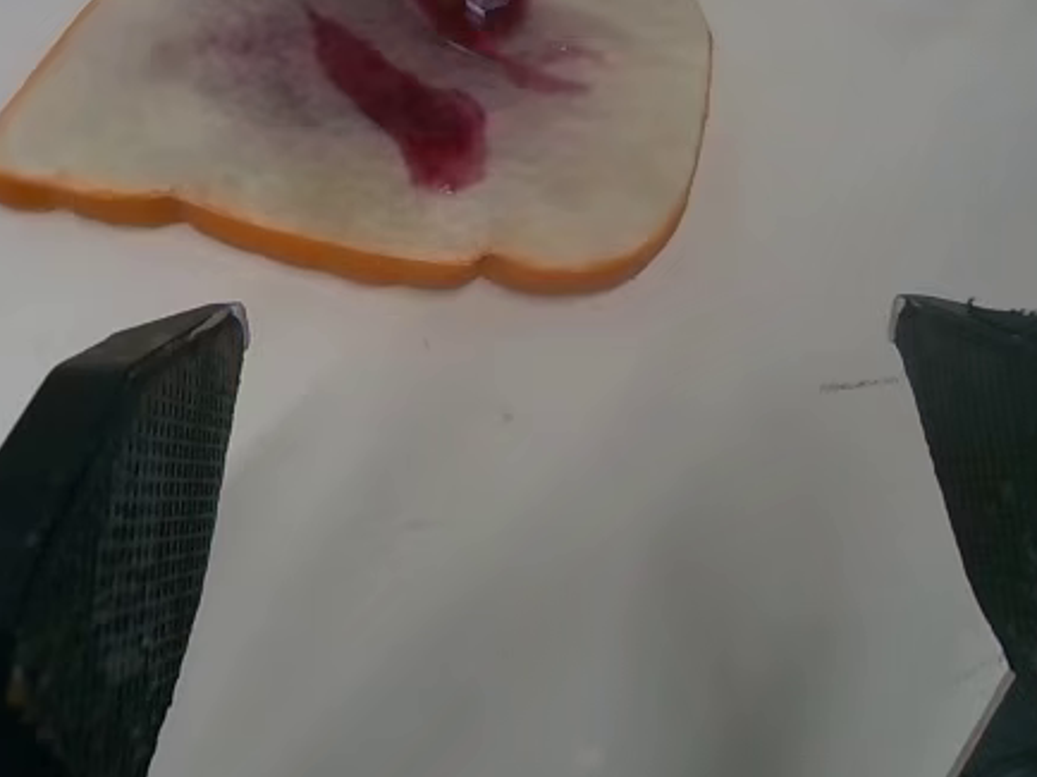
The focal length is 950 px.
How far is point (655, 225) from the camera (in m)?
0.173
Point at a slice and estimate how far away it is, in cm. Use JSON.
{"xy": [252, 92], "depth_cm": 18.2}
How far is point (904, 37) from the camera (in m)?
0.213
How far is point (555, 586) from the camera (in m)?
0.141
